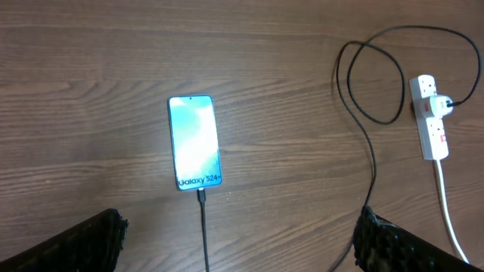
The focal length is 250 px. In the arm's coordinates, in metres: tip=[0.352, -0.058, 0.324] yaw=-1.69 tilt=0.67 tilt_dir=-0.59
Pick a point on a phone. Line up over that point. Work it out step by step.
Phone: pixel (190, 108)
Where the gripper would land: (174, 180)
Offset right in the picture ≈ 0.021 m
Offset up in the picture ≈ 0.120 m
Picture right, in the arm's axes = (cos(yaw), sin(yaw)) = (cos(-1.69), sin(-1.69)) = (-0.119, -0.993)
Picture up, in the arm's axes = (-sin(yaw), cos(yaw)) = (0.993, -0.119)
Move = offset right × picture right + offset up × picture up = 0.021 × (-0.119, -0.993) + 0.120 × (0.993, -0.119) = (0.117, -0.035) m
Goal = tip + move = (0.352, -0.058) + (0.117, -0.035) = (0.469, -0.093) m
Distance to move = √(0.117² + (-0.035)²) = 0.122 m
Lined up before the move (within 0.02 m)? 0.122 ≥ 0.02, so no
